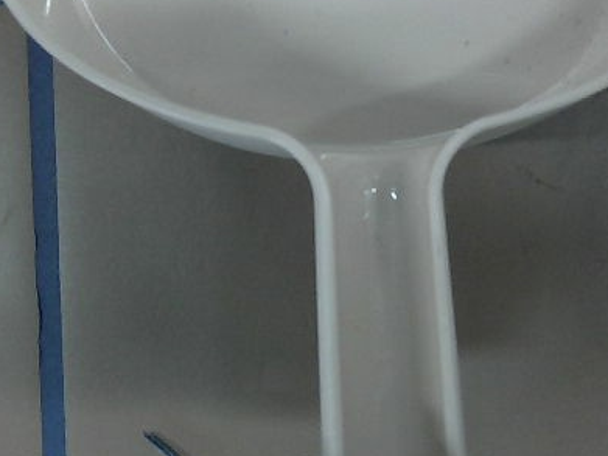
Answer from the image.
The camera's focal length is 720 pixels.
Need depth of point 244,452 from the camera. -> Approx. 28.5 cm
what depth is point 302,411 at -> Approx. 28.1 cm
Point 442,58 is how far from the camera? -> Approx. 22.4 cm
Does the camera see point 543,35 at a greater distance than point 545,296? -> No
